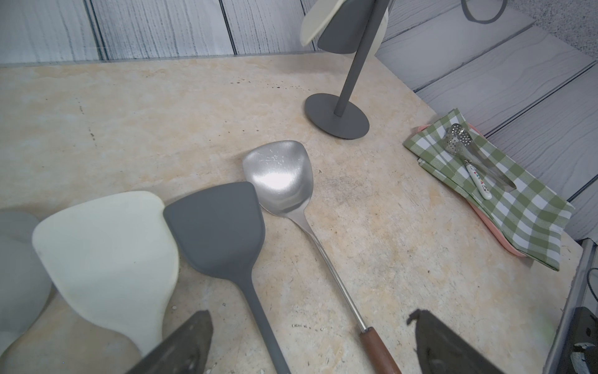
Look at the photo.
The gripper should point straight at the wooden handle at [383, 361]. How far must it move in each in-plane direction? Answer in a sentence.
Move 7.8 cm to the right and 14.6 cm down.
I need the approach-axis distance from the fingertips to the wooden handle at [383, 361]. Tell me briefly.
5.7 cm from the fingertips.
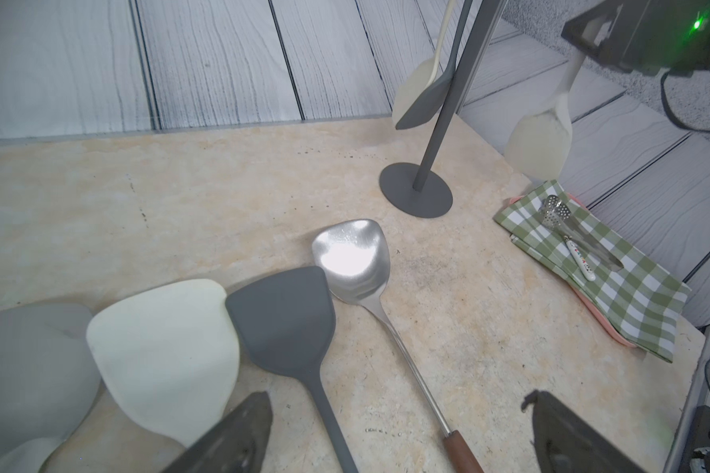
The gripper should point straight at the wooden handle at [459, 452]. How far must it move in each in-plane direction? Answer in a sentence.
Move 6.1 cm to the right and 17.9 cm down.
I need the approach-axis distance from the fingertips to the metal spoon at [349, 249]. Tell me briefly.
22.3 cm from the fingertips.
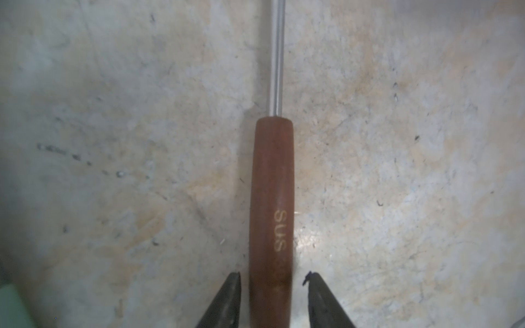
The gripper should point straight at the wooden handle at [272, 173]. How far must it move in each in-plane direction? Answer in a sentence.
Move 0.2 cm to the right and 5.1 cm up.
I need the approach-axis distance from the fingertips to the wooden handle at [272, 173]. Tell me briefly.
1.1 cm from the fingertips.
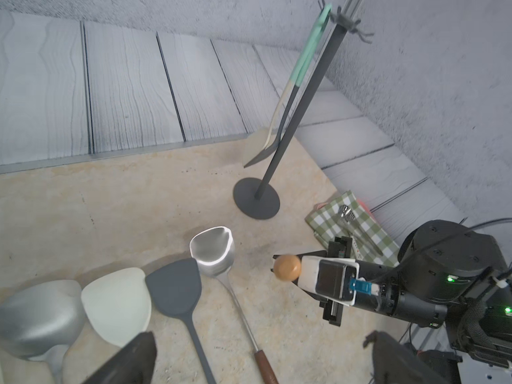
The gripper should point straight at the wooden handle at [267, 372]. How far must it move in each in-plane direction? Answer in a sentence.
Move 1.9 cm to the right and 32.6 cm down.
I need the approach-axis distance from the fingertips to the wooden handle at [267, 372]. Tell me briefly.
16.8 cm from the fingertips.
